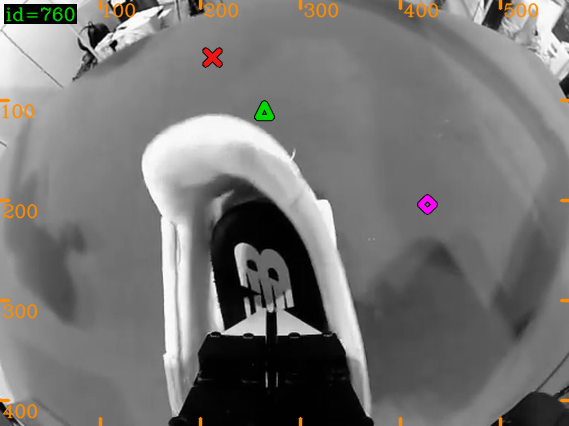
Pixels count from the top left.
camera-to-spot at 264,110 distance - 0.197 metres.
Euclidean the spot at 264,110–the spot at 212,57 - 0.115 metres.
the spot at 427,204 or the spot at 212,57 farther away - The spot at 212,57.
